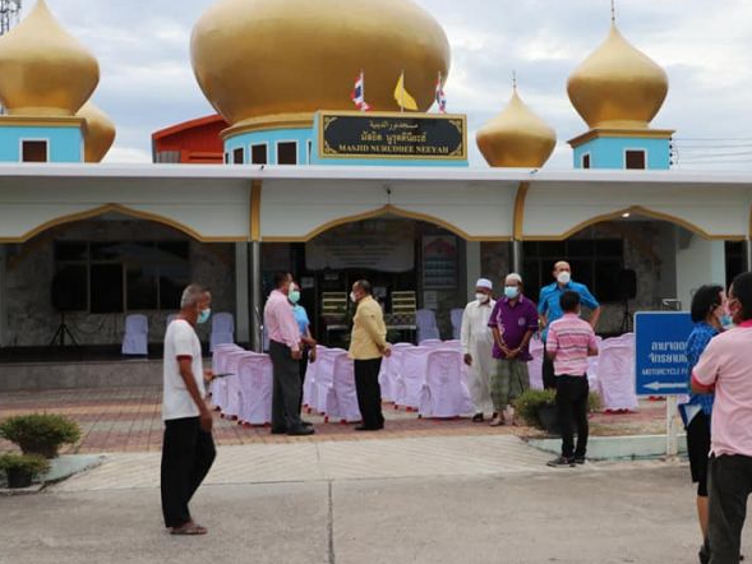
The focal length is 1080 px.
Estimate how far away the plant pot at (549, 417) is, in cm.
961.7
